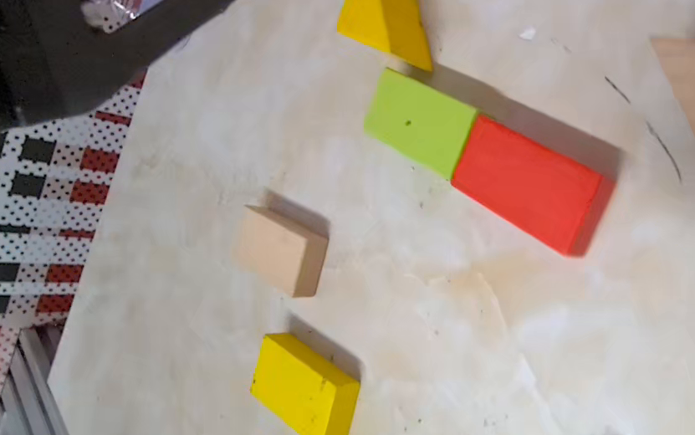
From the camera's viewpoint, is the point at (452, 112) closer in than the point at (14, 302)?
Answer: yes
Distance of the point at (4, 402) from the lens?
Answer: 62.1 cm
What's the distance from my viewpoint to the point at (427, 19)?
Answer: 26.1 cm
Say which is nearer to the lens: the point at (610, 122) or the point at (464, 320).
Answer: the point at (610, 122)
